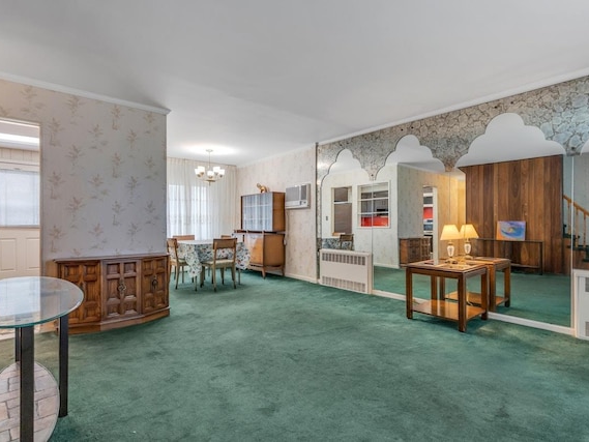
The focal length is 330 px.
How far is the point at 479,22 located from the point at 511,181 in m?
2.28

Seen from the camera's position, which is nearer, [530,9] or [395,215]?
[530,9]

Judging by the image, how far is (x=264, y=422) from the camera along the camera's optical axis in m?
1.84

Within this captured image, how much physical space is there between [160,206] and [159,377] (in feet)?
7.40

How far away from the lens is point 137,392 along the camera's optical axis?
218 centimetres

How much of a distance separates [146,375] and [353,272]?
3.52 metres

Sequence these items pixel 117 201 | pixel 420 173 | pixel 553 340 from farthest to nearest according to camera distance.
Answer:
1. pixel 420 173
2. pixel 117 201
3. pixel 553 340

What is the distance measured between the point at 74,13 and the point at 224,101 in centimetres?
181

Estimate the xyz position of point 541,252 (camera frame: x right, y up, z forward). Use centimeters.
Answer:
(284, -36, 368)

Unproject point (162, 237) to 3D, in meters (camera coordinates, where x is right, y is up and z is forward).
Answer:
(-1.64, -0.21, 4.10)

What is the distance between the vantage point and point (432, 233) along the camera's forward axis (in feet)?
15.1

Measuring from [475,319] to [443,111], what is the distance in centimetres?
257

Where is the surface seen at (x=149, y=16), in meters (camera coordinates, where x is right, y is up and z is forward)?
(-1.01, 1.43, 2.30)

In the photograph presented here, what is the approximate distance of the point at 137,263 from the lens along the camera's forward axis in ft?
12.2

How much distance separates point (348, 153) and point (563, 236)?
10.3ft

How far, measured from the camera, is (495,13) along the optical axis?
2228 mm

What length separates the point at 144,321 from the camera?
3.72 metres

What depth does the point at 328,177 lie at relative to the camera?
5.83 meters

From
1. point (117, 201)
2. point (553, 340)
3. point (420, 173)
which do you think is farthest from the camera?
point (420, 173)

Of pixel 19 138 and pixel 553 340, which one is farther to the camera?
pixel 19 138

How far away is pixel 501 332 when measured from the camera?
3.25 meters

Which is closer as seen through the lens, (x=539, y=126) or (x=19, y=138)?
(x=539, y=126)

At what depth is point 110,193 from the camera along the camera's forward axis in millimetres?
3740
